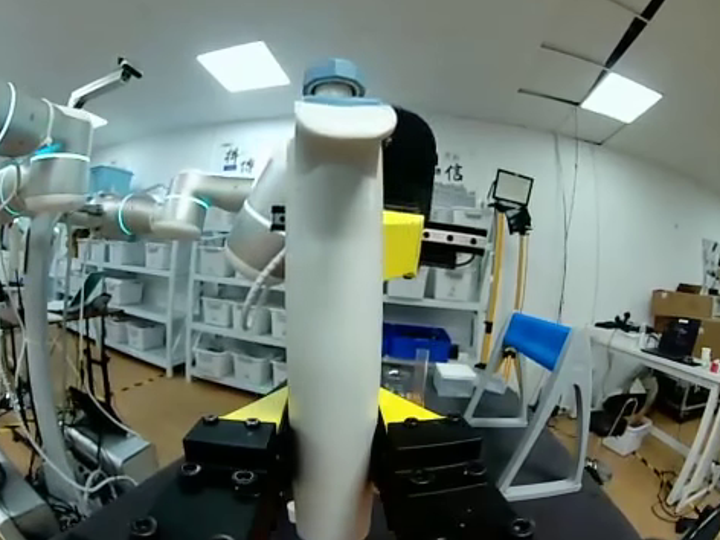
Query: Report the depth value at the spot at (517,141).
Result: Estimated at 2.62 meters.
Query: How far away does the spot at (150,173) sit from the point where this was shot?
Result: I'd say 3.20 meters.
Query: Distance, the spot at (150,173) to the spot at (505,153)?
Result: I'd say 3.94 meters.
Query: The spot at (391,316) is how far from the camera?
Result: About 2.75 meters.
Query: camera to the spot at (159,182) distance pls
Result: 3.17 meters, roughly.
